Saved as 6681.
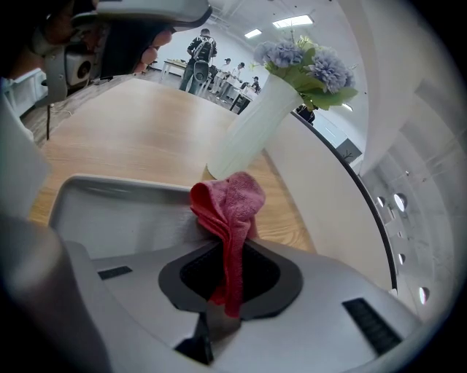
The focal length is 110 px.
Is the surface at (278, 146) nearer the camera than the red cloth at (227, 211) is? no
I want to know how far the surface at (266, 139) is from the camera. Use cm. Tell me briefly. It's roughly 19.4 centimetres from the lens.
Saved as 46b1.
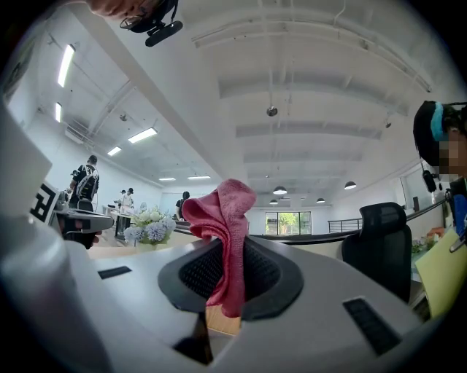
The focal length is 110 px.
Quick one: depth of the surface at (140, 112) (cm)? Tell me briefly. It's about 216.4 centimetres away.
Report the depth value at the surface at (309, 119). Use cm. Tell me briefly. Estimated at 240.5 centimetres.
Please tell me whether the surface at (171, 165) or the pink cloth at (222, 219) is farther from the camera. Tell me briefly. The surface at (171, 165), it's more distant.
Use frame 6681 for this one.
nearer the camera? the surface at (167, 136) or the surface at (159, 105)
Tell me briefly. Closer: the surface at (167, 136)
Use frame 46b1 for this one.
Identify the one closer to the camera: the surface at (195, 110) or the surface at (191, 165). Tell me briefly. It's the surface at (195, 110).
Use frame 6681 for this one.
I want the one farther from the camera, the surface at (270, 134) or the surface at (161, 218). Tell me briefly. The surface at (270, 134) sits farther back.
